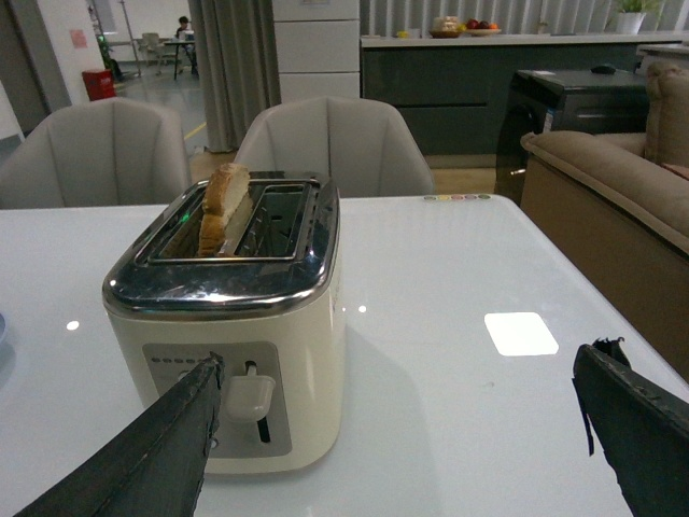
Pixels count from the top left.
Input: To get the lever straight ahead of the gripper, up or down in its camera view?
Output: down
